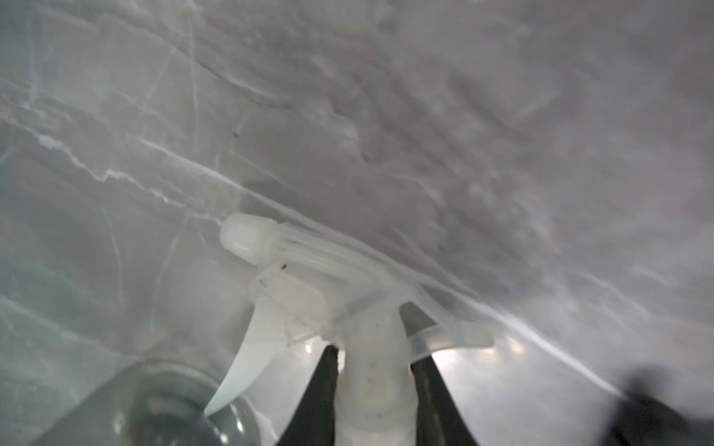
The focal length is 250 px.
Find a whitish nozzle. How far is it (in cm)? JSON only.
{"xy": [244, 229], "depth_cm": 9.7}
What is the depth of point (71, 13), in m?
0.093
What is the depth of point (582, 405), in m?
0.098
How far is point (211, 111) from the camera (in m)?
0.093
